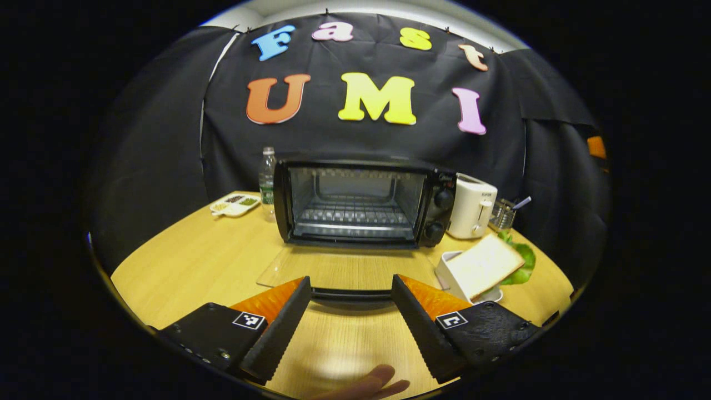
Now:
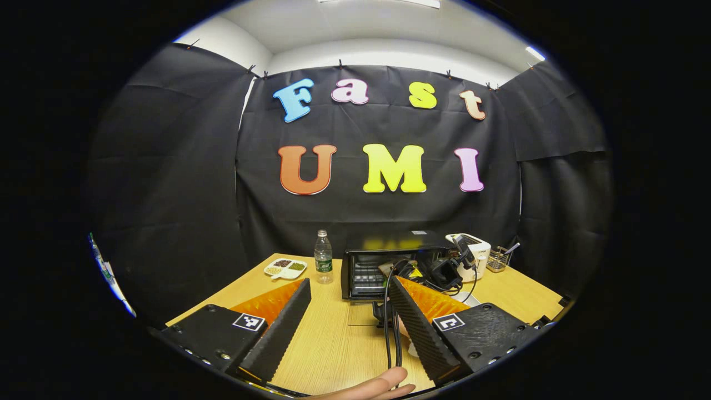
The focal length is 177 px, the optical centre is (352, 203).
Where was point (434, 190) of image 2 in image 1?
[426, 125]
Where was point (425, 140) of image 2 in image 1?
[416, 75]
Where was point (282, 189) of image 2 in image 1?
[247, 120]
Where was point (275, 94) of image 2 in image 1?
[254, 41]
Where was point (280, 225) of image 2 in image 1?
[243, 162]
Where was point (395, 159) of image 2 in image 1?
[379, 87]
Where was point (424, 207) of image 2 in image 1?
[412, 141]
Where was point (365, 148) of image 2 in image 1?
[344, 76]
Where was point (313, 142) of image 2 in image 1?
[285, 73]
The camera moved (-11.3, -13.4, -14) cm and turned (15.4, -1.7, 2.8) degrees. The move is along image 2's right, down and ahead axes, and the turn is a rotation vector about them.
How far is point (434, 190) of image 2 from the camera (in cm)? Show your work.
Match in image 1: (426, 125)
Lens distortion: too large to triangulate
Depth ≈ 86.3 cm
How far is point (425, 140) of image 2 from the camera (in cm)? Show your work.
Match in image 1: (416, 75)
Lens distortion: too large to triangulate
Depth ≈ 87.0 cm
